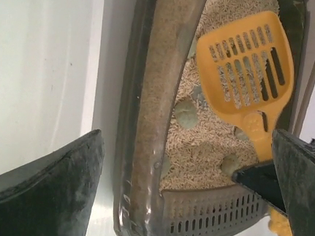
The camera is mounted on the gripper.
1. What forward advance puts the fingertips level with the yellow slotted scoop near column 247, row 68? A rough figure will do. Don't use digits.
fourteen centimetres
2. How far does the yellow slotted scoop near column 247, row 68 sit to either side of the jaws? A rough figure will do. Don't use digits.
six centimetres to the right
